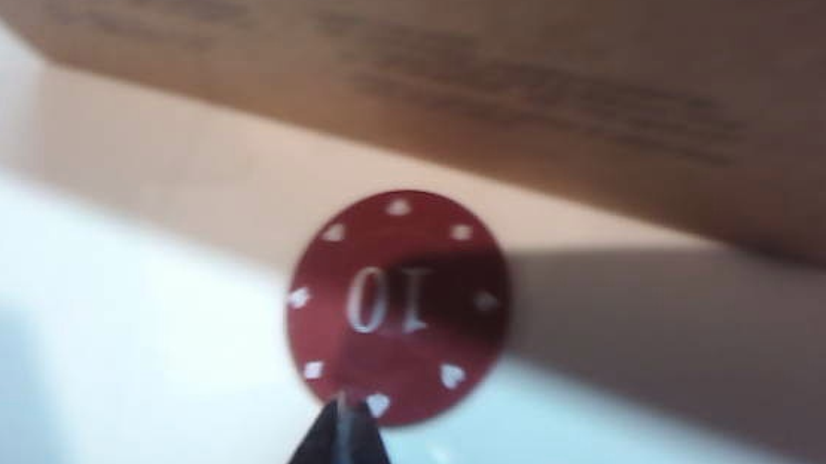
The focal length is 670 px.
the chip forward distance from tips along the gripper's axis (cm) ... 1.9
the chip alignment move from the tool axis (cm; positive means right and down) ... (0.6, 0.0)
